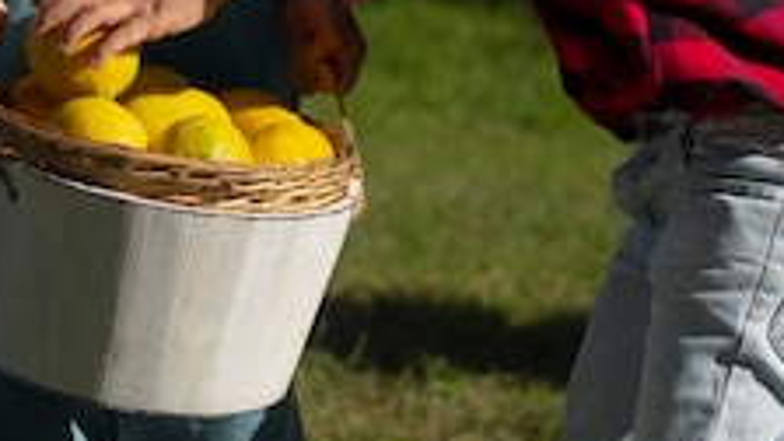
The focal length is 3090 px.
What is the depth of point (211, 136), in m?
2.89
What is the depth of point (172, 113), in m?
2.95
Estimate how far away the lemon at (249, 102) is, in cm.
309.4
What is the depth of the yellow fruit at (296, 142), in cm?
294.7
